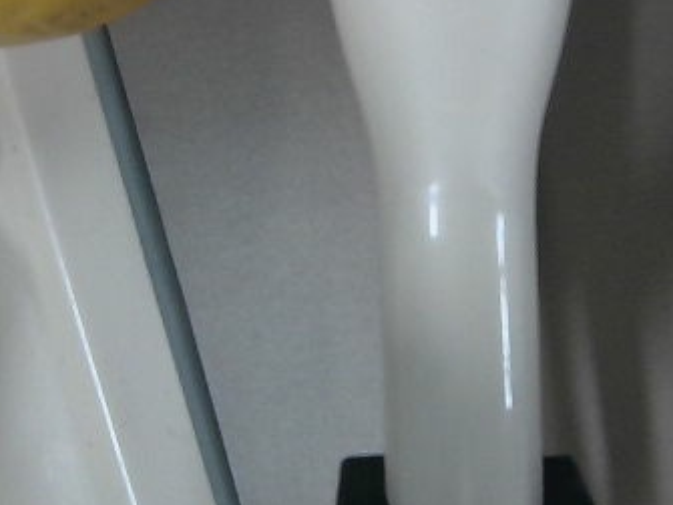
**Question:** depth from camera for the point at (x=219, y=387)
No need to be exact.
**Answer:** 8 inches

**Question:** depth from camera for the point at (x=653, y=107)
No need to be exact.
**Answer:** 7 inches

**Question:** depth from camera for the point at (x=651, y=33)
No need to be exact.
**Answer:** 7 inches

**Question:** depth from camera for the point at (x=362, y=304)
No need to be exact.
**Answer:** 8 inches

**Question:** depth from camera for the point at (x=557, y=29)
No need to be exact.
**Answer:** 5 inches

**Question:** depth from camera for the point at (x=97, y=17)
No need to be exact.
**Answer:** 6 inches

